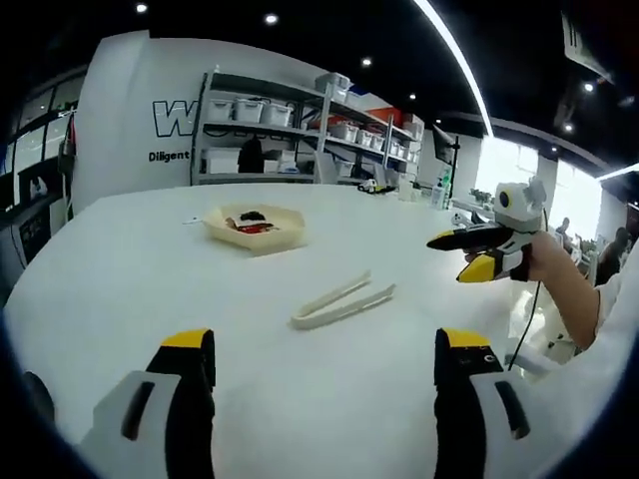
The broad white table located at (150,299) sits 17.3 cm from the camera.
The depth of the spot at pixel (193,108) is 183.6 cm.
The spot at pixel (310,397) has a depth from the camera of 12.2 cm.
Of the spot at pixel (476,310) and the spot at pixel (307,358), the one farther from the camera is the spot at pixel (476,310).
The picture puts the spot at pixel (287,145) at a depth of 287.5 cm.
